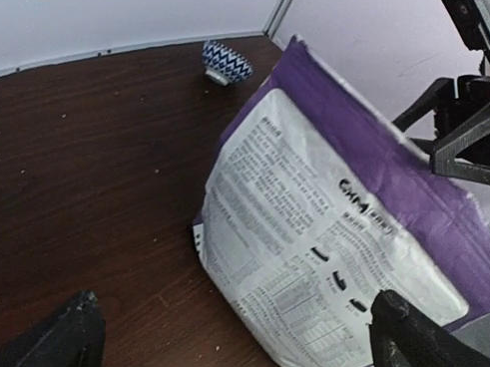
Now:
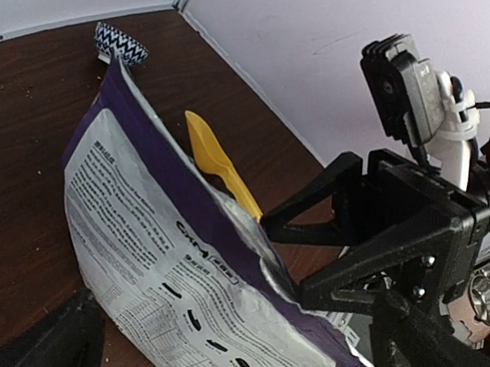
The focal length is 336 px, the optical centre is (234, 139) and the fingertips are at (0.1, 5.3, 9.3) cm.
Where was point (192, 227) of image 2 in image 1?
[359, 180]
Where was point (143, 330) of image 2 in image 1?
[273, 307]
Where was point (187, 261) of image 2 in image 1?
[344, 219]
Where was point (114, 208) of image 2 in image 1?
[275, 176]
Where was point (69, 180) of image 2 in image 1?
[227, 156]
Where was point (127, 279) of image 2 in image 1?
[271, 250]
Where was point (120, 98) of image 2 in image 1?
[295, 74]
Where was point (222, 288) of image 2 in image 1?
[374, 241]
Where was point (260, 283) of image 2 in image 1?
[415, 224]
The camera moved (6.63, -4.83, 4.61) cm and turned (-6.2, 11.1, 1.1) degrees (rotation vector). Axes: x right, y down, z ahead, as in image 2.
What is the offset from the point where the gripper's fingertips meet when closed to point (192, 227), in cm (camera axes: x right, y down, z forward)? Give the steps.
Match in image 1: (359, 180)
Lens distortion: too large to triangulate
Estimated depth: about 19.4 cm
Right of the camera = (x - centre x) * depth / focal length = (192 - 234) * 19.4 / 336 = -2.4 cm
Down from the camera = (y - centre y) * depth / focal length = (227 - 139) * 19.4 / 336 = 5.1 cm
From the fingertips = (right, down, depth) - fingertips = (-2.4, 5.1, 19.4) - (0.1, 5.3, 9.3) = (-2.5, -0.2, 10.1) cm
Between the fingers? no
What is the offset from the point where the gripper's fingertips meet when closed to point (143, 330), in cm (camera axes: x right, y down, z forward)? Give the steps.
Match in image 1: (273, 307)
Lens distortion: too large to triangulate
Estimated depth: about 27.4 cm
Right of the camera: about -8.6 cm
Down from the camera: about 18.0 cm
From the fingertips = (right, down, depth) - fingertips = (-8.6, 18.0, 27.4) - (0.1, 5.3, 9.3) = (-8.7, 12.7, 18.1) cm
Between the fingers? no
